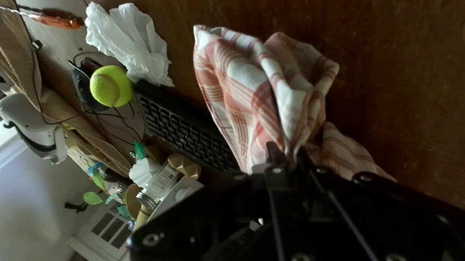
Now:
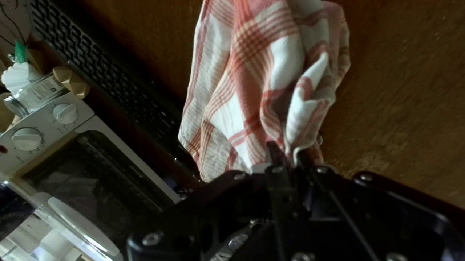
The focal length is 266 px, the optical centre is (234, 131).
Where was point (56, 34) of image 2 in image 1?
[167, 131]
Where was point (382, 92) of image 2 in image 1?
out of view
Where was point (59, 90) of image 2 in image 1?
[175, 175]
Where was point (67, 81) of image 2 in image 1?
[181, 166]
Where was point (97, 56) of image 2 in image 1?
[207, 140]
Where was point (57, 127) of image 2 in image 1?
hidden
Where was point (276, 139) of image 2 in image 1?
moved
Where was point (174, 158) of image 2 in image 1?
hidden
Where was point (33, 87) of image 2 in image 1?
[155, 179]
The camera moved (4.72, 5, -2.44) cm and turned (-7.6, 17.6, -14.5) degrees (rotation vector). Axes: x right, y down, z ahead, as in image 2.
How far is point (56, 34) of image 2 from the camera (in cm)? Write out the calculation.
Match in image 1: (167, 131)
Lens distortion: small
With the camera's turn undone = (167, 131) rotated by (7.6, -17.6, 14.5) degrees = (76, 62)
Shift in y = 62 - 34 = 28 px
Pixels from centre = 62 - 131 = -69 px
Depth = (focal length × move down - pixels from centre × move ahead) / shift = (266 × 5 - (-69) × (-2.44)) / 28 = (1330 - 168.36) / 28 = 1161.64 / 28 = 41.5 cm
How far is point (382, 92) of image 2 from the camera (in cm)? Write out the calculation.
Match in image 1: out of view, so can't triangulate
Depth by eye ≈ 25.1 cm
